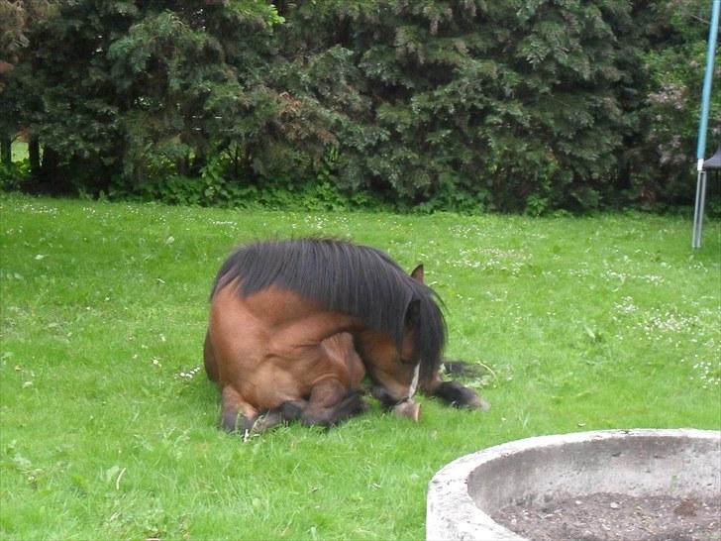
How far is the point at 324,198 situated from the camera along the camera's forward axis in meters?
20.7

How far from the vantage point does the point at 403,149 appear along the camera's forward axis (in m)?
20.9

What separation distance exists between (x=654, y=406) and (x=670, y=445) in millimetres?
3660

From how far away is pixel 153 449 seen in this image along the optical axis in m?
5.62

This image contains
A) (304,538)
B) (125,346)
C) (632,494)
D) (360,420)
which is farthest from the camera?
(125,346)

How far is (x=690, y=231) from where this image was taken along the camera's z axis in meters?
18.2

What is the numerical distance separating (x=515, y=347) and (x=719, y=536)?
5.23 m

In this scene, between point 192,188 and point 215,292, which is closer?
point 215,292

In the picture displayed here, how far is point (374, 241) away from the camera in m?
14.4

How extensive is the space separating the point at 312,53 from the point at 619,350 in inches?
546

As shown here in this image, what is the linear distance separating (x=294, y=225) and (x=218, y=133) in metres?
4.65

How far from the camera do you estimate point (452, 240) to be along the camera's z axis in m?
15.1

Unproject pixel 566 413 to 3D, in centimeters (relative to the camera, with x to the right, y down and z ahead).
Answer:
(141, 98, 682)

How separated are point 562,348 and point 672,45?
51.2 feet

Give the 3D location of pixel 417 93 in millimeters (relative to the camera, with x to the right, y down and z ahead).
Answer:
(1213, -3766, 21219)

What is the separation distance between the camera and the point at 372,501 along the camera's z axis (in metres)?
5.06

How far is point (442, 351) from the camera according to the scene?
19.7 ft

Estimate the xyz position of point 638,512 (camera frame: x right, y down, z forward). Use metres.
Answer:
(1.00, 0.87, 3.58)

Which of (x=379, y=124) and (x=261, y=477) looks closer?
(x=261, y=477)

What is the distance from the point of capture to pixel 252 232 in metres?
14.5

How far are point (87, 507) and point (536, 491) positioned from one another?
2369 millimetres

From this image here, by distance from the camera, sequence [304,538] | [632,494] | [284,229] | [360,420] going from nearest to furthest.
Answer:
[632,494] < [304,538] < [360,420] < [284,229]

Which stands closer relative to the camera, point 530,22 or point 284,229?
point 284,229
